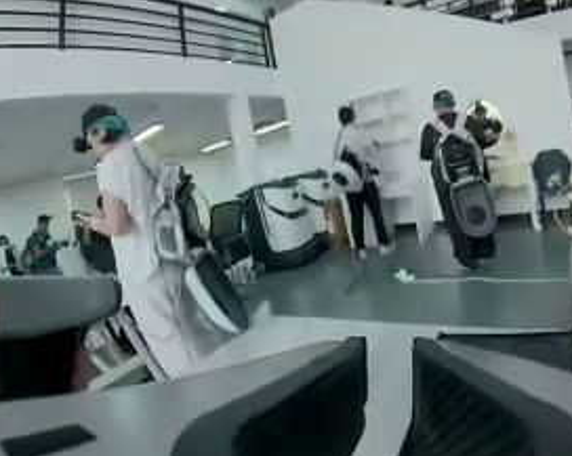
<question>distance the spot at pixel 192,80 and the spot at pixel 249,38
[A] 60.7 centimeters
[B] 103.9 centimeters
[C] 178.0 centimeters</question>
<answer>[C] 178.0 centimeters</answer>
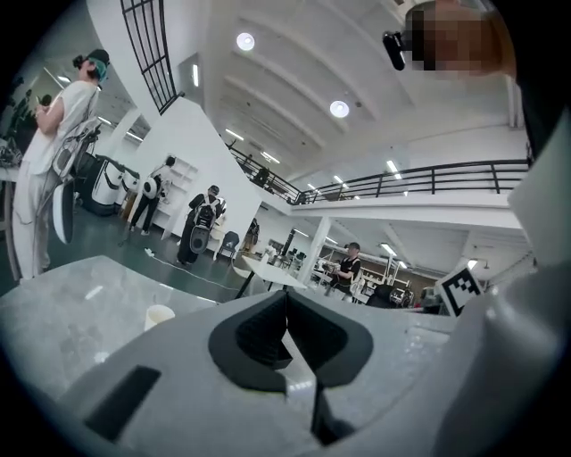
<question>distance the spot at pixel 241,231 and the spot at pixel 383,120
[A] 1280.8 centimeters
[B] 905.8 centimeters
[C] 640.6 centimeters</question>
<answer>[C] 640.6 centimeters</answer>
